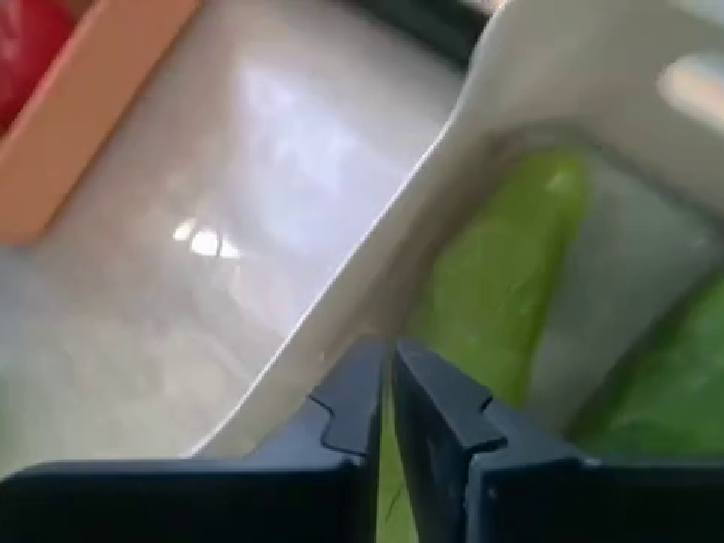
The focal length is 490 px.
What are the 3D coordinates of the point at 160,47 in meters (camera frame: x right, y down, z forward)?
(-0.090, -0.099, 0.213)

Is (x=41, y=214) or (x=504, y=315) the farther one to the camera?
(x=41, y=214)

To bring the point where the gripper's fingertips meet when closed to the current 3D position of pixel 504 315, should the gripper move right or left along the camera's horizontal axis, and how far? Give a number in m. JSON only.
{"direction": "right", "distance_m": 0.034}

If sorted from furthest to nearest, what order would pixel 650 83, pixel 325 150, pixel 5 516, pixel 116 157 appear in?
1. pixel 116 157
2. pixel 325 150
3. pixel 650 83
4. pixel 5 516

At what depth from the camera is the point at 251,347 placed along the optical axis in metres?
0.20

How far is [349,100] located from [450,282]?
0.327ft

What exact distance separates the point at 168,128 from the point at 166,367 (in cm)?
10.7

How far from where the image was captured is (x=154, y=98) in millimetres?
223

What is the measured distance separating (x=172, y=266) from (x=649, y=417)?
185mm

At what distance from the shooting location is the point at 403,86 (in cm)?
19.9

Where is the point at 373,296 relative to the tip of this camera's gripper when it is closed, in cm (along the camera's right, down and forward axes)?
(-0.3, -1.1, 5.5)

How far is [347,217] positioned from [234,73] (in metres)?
0.09

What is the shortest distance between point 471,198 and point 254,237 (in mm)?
91

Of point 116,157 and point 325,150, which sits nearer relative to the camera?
point 325,150

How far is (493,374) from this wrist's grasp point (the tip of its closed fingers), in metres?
0.04

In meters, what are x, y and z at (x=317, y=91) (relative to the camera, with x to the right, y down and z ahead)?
(-0.019, -0.076, 0.207)

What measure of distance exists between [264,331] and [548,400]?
0.367 ft

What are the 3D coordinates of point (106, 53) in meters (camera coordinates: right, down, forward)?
(-0.102, -0.087, 0.191)

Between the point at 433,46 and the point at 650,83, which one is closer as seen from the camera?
the point at 650,83

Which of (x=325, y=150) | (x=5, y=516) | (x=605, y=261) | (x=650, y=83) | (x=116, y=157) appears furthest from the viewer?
(x=116, y=157)

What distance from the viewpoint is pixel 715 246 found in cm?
16.6

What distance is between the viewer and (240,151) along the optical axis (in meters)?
0.21

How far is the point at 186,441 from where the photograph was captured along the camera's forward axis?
204mm

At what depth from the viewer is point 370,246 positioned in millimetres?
143

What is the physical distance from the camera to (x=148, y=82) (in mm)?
224

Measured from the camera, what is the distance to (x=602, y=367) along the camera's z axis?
0.17 m

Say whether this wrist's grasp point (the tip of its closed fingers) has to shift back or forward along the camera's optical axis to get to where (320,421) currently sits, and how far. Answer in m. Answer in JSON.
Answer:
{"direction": "back", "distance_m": 0.043}
